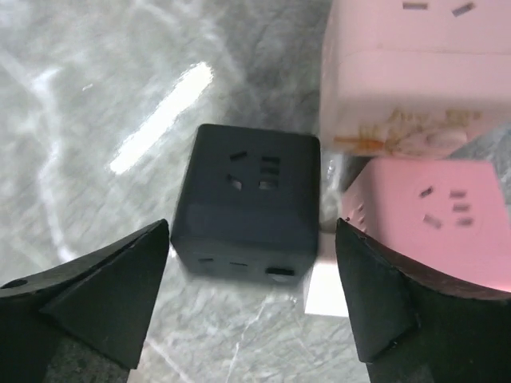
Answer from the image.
Operator: Measure the black cube at (248, 199) to the pink sockets at (431, 223), straight line.
A. 7.5 cm
B. 15.0 cm
Robot: A
Operator: For a two-finger grasp, how wide is the black cube?
A. 5.7 cm
B. 10.9 cm
C. 40.5 cm
D. 21.0 cm
Robot: A
Operator: What's the range from the camera to the pink sockets?
A. 12.8 cm
B. 24.6 cm
C. 47.4 cm
Robot: A
Operator: distance camera the black cube
A. 12.7 cm
B. 6.4 cm
C. 9.0 cm
Robot: A
